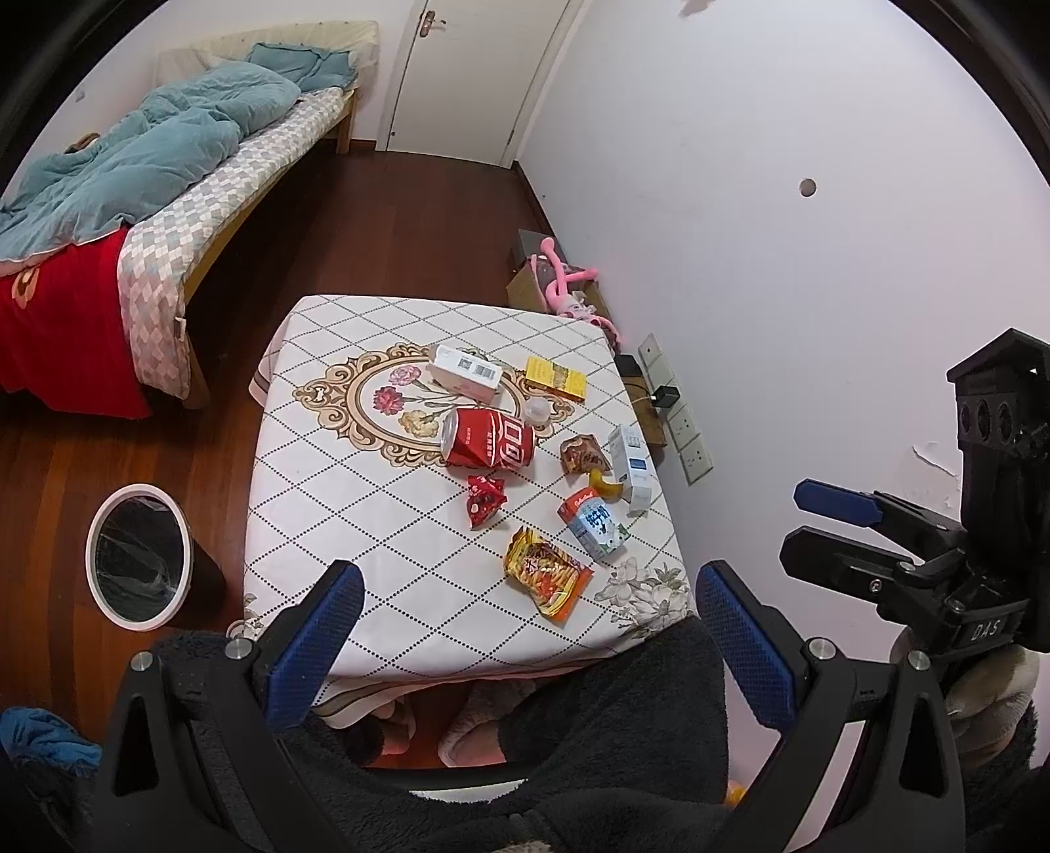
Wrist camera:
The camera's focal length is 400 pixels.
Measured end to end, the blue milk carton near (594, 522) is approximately 3.5 inches.
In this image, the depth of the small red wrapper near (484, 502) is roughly 18.1 inches.
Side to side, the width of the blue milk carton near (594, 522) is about 2.1 inches.
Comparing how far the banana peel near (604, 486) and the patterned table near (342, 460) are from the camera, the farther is the banana peel.
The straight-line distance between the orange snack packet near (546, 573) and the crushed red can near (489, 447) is 6.5 inches.
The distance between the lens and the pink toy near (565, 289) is 50.1 inches.
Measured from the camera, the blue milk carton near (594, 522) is 19.1 inches away.
